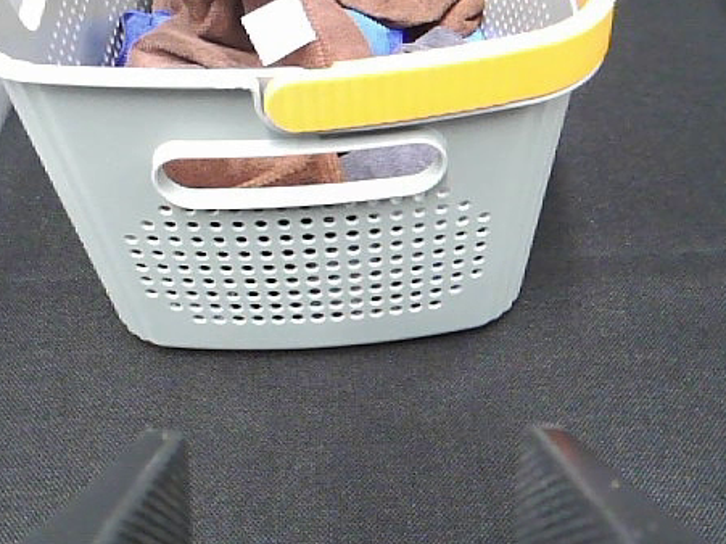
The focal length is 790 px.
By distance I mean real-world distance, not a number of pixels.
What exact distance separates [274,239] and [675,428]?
0.732ft

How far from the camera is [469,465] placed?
394mm

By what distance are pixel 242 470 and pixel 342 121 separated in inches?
7.47

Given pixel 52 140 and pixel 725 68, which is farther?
pixel 725 68

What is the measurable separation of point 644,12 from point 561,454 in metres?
0.629

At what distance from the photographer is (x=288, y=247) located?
0.366 meters

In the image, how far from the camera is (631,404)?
0.415 m

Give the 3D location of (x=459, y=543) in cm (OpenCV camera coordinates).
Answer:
(4.5, 12.5, 36.8)

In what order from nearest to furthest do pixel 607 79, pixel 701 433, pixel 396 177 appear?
pixel 396 177 → pixel 701 433 → pixel 607 79

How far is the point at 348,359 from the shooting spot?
43.7 centimetres

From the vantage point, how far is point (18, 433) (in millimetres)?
410

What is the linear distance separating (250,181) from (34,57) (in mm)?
119

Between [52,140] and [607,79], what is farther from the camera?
[607,79]

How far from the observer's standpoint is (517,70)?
29.8 centimetres

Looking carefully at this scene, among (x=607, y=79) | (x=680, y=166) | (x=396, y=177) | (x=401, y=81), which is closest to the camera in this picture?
(x=401, y=81)

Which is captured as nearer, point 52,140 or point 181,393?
point 52,140

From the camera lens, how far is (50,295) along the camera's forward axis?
47.1 centimetres

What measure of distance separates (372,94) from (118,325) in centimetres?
23.7

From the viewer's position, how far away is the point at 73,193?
0.346 meters

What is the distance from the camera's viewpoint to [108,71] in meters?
0.291

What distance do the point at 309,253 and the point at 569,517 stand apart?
0.282 meters

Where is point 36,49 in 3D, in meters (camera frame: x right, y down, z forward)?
(-0.155, -0.106, 0.378)

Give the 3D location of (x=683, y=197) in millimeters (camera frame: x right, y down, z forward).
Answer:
(204, -48, 513)
